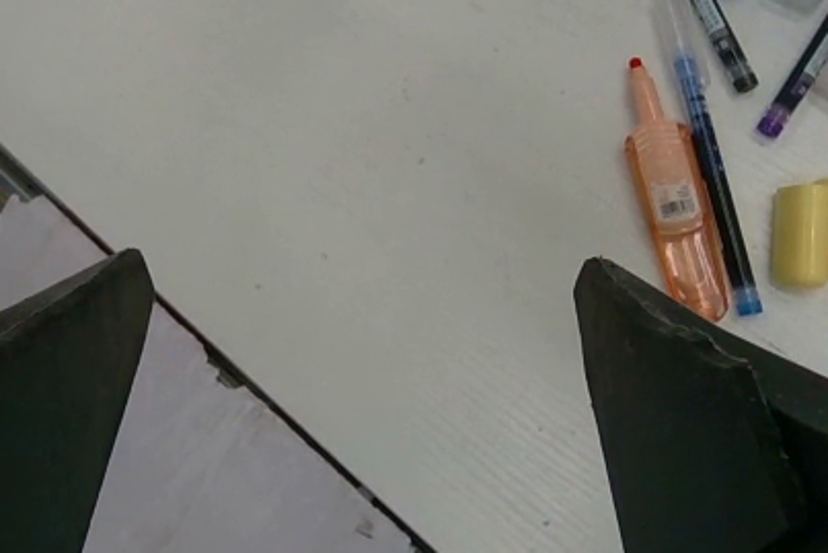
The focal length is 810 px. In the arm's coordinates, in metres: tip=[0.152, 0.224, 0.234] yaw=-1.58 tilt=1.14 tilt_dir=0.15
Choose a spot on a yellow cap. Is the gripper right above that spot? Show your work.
Yellow cap: pixel (808, 206)
Going straight down, the gripper lands at: (543, 334)
Error right in the image ≈ 0.107 m
Error up in the image ≈ 0.047 m
Image right, in the arm's axes = (cos(yaw), sin(yaw)) = (cos(-1.58), sin(-1.58)) = (-0.009, -1.000)
Image up, in the arm's axes = (-sin(yaw), cos(yaw)) = (1.000, -0.009)
Move = error right × image right + error up × image up = 0.107 × (-0.009, -1.000) + 0.047 × (1.000, -0.009) = (0.046, -0.107) m
Goal = tip + move = (0.152, 0.224) + (0.046, -0.107) = (0.198, 0.117) m
Length of the move = √(0.046² + (-0.107)²) = 0.116 m
Lined up (within 0.02 m)? 0.116 ≥ 0.02, so no
